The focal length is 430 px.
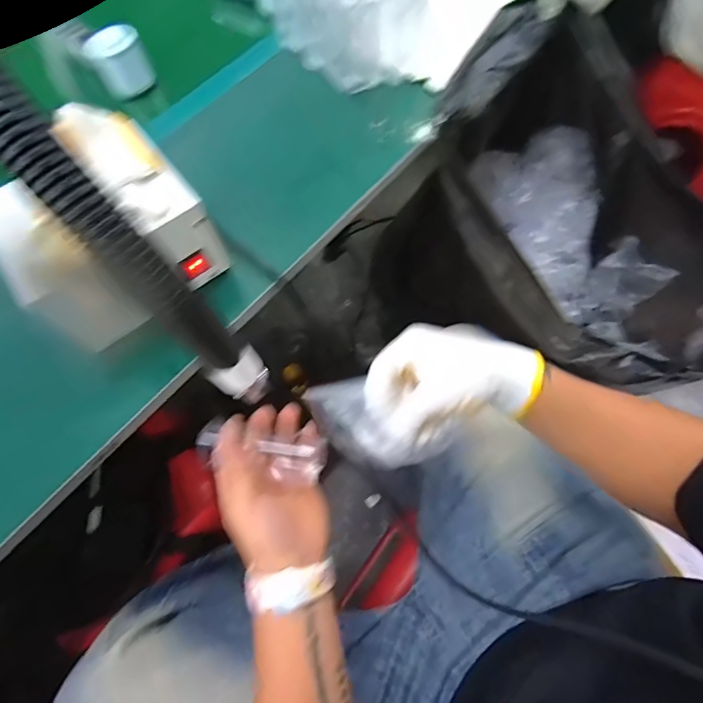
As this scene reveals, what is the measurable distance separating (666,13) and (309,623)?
134.3cm

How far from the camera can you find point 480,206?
576mm

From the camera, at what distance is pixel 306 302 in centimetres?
116.5

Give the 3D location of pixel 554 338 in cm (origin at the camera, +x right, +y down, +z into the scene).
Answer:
(27.7, -1.8, 58.8)

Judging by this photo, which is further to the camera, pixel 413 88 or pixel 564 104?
pixel 564 104

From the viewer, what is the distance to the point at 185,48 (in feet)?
3.88

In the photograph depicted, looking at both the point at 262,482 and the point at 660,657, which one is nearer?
the point at 660,657

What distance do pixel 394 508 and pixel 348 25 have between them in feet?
2.98

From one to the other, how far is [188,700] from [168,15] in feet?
4.68

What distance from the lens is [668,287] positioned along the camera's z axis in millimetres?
698

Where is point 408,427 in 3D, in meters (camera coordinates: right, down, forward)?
(0.049, 0.066, 0.374)

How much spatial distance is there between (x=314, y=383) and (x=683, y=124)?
1.17m

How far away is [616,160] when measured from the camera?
0.74 meters

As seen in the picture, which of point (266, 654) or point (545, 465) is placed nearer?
point (266, 654)

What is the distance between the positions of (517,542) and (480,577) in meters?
0.05

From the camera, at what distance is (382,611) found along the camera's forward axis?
0.47 m

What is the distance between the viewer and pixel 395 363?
0.39 m

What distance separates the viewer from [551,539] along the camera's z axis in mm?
444

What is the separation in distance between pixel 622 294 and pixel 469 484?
485mm

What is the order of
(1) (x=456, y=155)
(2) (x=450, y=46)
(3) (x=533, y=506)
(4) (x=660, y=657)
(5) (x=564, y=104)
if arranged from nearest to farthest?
(4) (x=660, y=657) < (3) (x=533, y=506) < (1) (x=456, y=155) < (5) (x=564, y=104) < (2) (x=450, y=46)

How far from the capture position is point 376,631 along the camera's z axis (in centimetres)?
45.1

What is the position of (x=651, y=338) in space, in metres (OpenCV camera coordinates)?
(0.513, -0.022, 0.736)

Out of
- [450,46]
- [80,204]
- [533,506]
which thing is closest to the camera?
[80,204]
